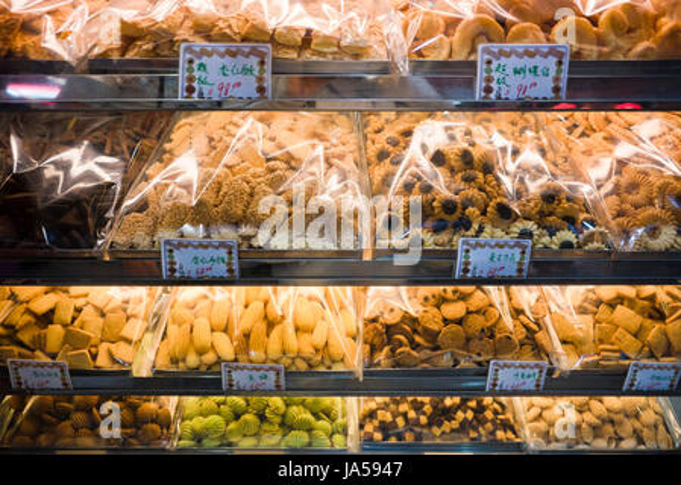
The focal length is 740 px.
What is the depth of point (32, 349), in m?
0.954
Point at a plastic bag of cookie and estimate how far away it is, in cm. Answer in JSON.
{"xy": [251, 185], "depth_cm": 89.8}
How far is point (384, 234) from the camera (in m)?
0.874
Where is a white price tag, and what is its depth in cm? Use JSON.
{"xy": [225, 71], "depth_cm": 78.4}
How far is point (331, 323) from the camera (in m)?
1.008
